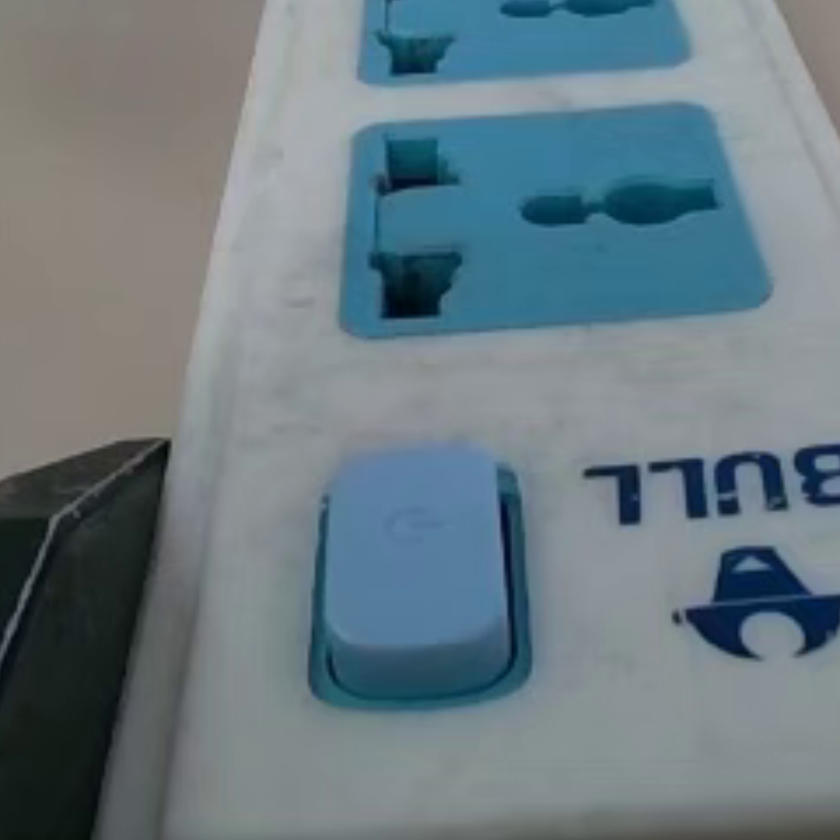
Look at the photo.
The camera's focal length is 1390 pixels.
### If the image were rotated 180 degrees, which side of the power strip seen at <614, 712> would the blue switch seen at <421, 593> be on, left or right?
right

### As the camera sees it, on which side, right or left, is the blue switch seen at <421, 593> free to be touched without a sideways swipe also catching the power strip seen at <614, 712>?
left

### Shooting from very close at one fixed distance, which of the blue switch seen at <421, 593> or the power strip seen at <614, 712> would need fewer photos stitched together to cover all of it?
the blue switch

